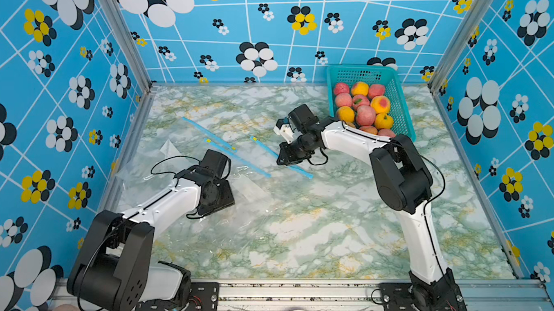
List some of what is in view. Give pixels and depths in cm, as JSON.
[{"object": "pink red peach", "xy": [366, 114], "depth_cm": 104.8}, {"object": "pink peach in basket", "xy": [342, 99], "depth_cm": 110.6}, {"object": "orange red peach in basket", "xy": [380, 104], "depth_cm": 108.1}, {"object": "teal plastic basket", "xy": [401, 112], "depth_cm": 102.2}, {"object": "yellow peach in basket", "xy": [361, 88], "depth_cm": 114.2}]
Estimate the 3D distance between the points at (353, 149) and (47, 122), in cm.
73.5
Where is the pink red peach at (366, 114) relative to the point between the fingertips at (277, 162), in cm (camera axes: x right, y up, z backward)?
30.9, 15.6, -6.2
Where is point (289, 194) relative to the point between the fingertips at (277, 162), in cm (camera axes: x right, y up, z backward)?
3.5, -9.0, 5.7
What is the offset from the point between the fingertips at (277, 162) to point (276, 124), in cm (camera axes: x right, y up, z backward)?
-0.4, 12.6, 2.4
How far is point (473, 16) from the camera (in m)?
0.990
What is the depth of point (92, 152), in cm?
91.4
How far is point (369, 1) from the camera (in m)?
0.994
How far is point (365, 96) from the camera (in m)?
1.138
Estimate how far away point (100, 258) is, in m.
0.454
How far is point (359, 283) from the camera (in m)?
0.784
